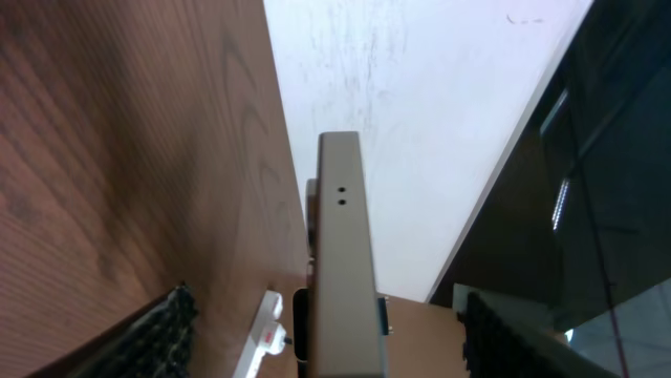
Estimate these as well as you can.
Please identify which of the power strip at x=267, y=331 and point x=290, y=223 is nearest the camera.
The power strip at x=267, y=331

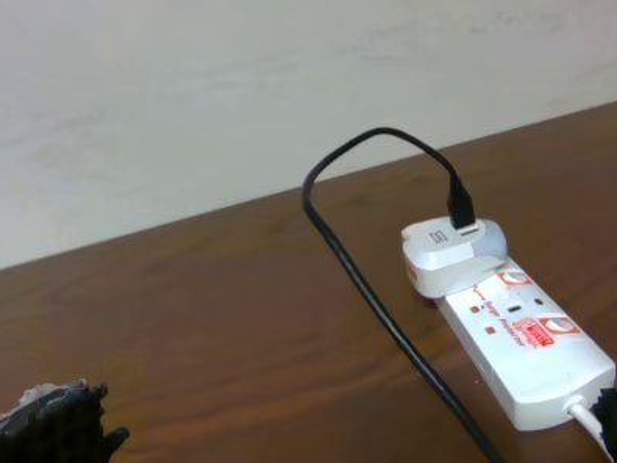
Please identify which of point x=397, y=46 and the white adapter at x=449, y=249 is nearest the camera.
The white adapter at x=449, y=249

